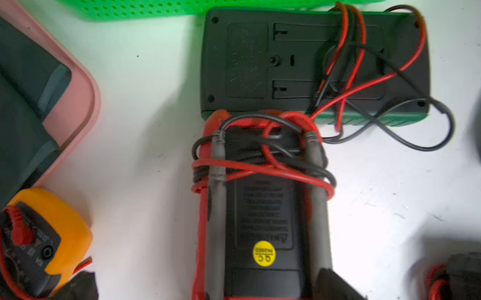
How far away from the viewer does the pink tray at <86, 97> sit in centimeters?
18.3 centimeters
Which is the far one, the white worktop at <136, 125> or the red multimeter at <263, 219>?
the white worktop
Work out how far the pink tray at <86, 97> is from the white worktop at <136, 125>. [centimeters]
4.9 centimeters
Give the depth of the spot at <478, 183> relative to the camera. [centimeters]
22.9 centimeters
Tell me how far into the scene the spot at <196, 0> sits, measured from the camera. [centimeters]
17.4 centimeters
